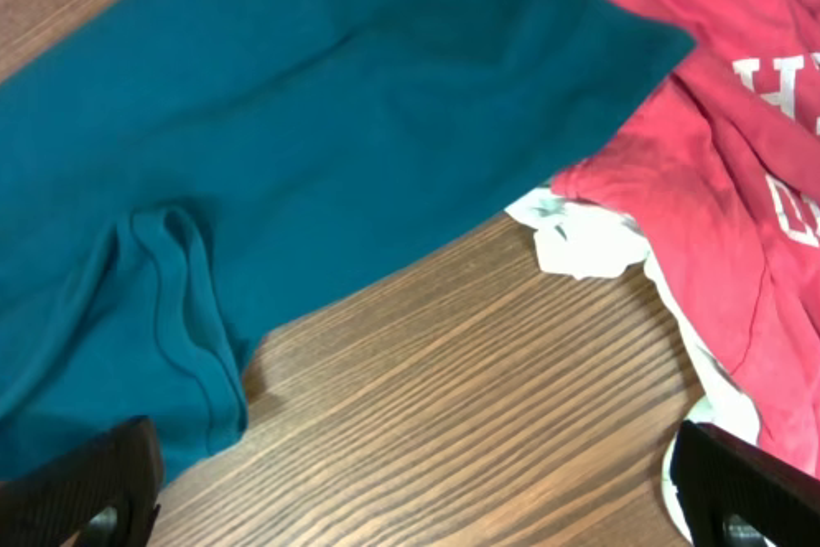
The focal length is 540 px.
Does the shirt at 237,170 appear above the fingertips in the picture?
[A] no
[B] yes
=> B
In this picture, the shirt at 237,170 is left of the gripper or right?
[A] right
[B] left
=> B
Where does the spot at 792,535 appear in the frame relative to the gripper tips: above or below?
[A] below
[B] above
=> A
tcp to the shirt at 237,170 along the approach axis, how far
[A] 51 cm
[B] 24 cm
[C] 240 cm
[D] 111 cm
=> B
